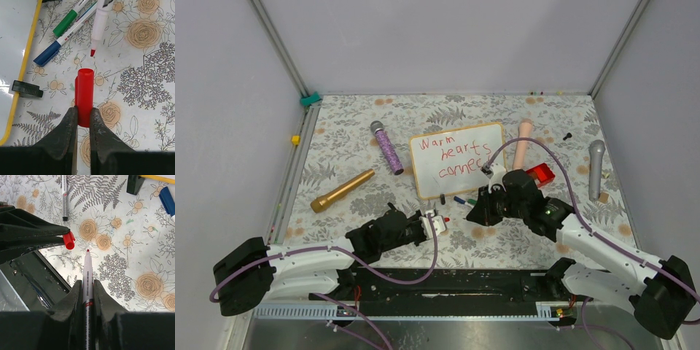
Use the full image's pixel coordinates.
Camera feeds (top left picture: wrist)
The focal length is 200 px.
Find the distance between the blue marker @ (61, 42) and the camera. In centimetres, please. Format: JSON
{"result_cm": 27.0}

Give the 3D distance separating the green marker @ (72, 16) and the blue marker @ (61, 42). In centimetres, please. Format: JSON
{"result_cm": 4.0}

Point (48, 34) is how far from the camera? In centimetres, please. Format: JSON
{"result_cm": 29.0}

